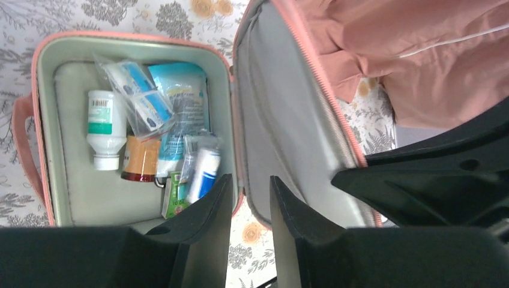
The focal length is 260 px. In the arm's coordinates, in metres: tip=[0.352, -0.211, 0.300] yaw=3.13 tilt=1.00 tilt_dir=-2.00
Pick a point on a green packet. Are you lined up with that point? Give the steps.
Green packet: pixel (175, 204)
Where the gripper would land if lowered straight down: (159, 160)
Gap right in the image: about 0.028 m
Gap up in the image: about -0.066 m
Image right, in the arm's axes = (cos(yaw), sin(yaw)) = (cos(3.13), sin(3.13)) = (-1.000, 0.012)
Image up, in the arm's axes = (-sin(yaw), cos(yaw)) = (-0.012, -1.000)
Move = gap right * image right + gap up * image up = 0.028 * (-1.000, 0.012) + (-0.066) * (-0.012, -1.000) = (-0.027, 0.066) m
Goal = tip + move = (0.352, -0.211) + (-0.027, 0.066) = (0.325, -0.145) m
Length of the move = sqrt((-0.027)^2 + 0.066^2) = 0.071 m
Lined up (within 0.02 m)? 0.071 >= 0.02, so no
